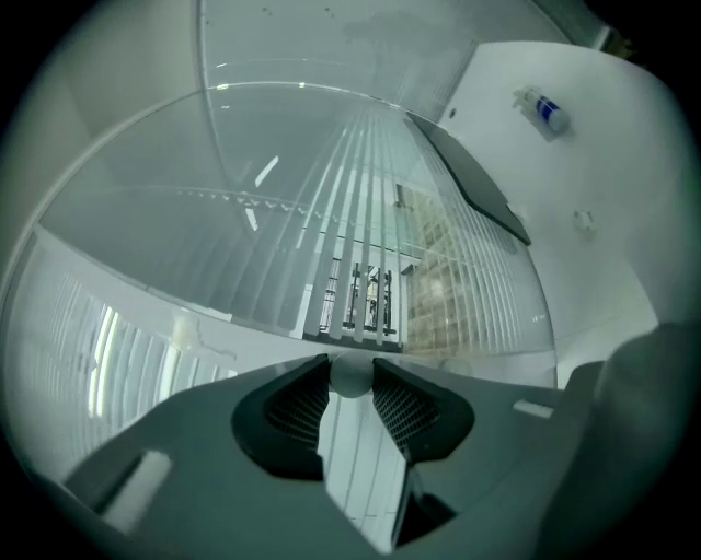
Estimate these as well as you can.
Q1. What's the distance to the spot at x=378, y=220 from the camera position? [mm]
A1. 217

Q2. Can you tell how far the spot at x=232, y=195 is from the camera? [mm]
A2. 185

Q3. what depth is the spot at x=411, y=223 at
[mm]
A3. 230

Q4. Quick one: depth of the spot at x=257, y=198? [mm]
A4. 191

Q5. How far from the camera would you say the spot at x=484, y=269 is? [mm]
A5. 223

